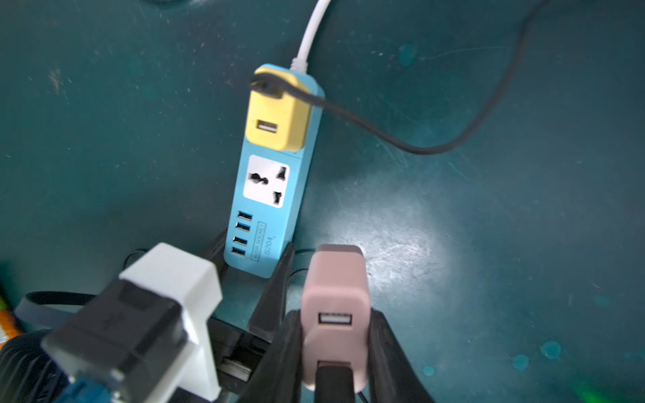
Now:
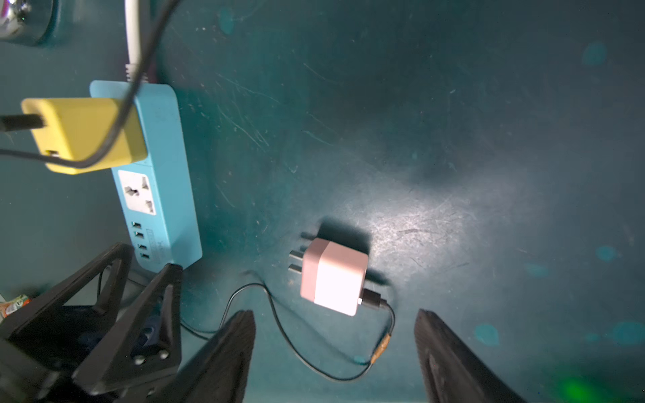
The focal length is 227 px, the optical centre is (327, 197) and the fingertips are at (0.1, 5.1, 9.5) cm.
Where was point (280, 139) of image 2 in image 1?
[421, 163]
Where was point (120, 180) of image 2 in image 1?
[248, 164]
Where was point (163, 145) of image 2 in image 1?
[309, 142]
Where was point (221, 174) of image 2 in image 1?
[345, 181]
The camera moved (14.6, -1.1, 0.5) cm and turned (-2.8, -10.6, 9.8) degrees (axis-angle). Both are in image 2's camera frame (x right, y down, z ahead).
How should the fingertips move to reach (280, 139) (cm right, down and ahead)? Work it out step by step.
Same point in image 1: (421, 163)
Lens distortion: small
With the camera's turn undone = (421, 163) rotated by (2.8, 10.6, -9.8) degrees = (467, 126)
Shift in x = 467 - 280 = 187 px
Pixels from centre = 467 - 327 = 140 px
Depth = (focal length · move right - pixels from centre · move ahead) / shift = (227 · 14.6 - 140 · 0.5) / 187 = (3314.2 - 70) / 187 = 3244.2 / 187 = 17.3 cm
Right of the camera ≈ -3.6 cm
Down from the camera ≈ -4.1 cm
Offset = (right, down, depth) - fingertips = (-3.6, -4.1, 17.3) - (0.1, 5.1, 9.5) = (-3.7, -9.2, 7.8) cm
If I closed now, would that point be between the fingertips? no
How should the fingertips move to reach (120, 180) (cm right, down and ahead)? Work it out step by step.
Same point in image 1: (248, 164)
Lens distortion: small
With the camera's turn undone = (248, 164) rotated by (2.8, 10.6, -9.8) degrees = (287, 164)
Shift in x = 287 - 120 = 167 px
Pixels from centre = 287 - 327 = -40 px
Depth = (focal length · move right - pixels from centre · move ahead) / shift = (227 · 14.6 - (-40) · 0.5) / 167 = (3314.2 - (-20)) / 167 = 3334.2 / 167 = 20.0 cm
Right of the camera ≈ -18.4 cm
Down from the camera ≈ -1.4 cm
Offset = (right, down, depth) - fingertips = (-18.4, -1.4, 20.0) - (0.1, 5.1, 9.5) = (-18.5, -6.5, 10.5) cm
If I closed now, would that point be between the fingertips? no
